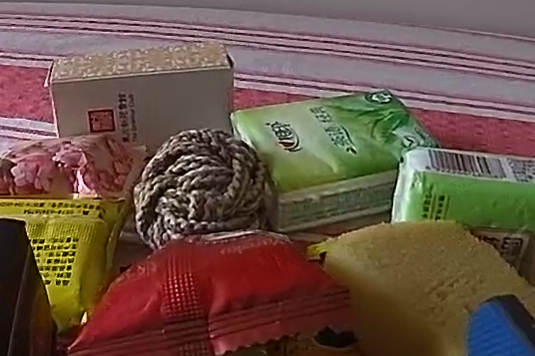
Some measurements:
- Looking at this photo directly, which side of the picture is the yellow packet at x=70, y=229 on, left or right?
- Left
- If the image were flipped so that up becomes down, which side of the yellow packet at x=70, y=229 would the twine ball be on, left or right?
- Right
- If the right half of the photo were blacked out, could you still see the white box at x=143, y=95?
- Yes
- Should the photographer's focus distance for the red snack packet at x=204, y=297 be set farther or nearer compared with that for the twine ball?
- Nearer
